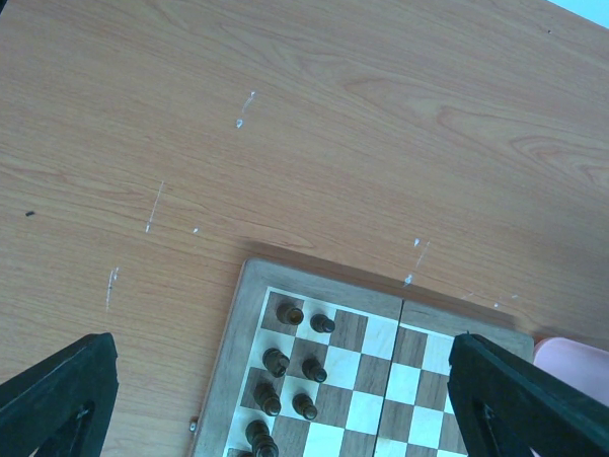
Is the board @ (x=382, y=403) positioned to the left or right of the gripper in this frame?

Right

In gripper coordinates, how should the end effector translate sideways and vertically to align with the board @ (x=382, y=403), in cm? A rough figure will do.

8 cm right and 21 cm down

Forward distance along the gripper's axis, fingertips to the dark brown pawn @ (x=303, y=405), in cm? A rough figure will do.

Roughly 14 cm

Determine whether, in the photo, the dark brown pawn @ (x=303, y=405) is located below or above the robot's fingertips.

Below

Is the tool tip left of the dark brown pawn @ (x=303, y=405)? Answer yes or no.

Yes

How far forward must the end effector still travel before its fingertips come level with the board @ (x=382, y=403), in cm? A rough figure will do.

Roughly 16 cm

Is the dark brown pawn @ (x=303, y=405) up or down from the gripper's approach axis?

Down

